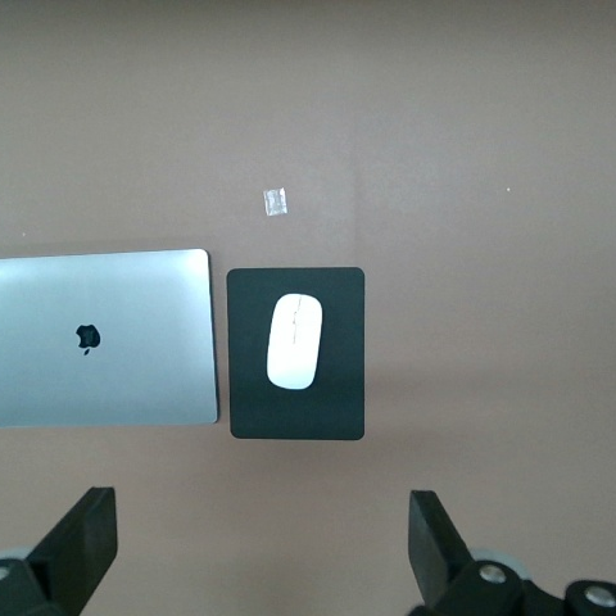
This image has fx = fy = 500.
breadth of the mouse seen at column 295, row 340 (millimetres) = 57
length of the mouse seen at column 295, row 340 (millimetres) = 112
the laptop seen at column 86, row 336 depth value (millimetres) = 607
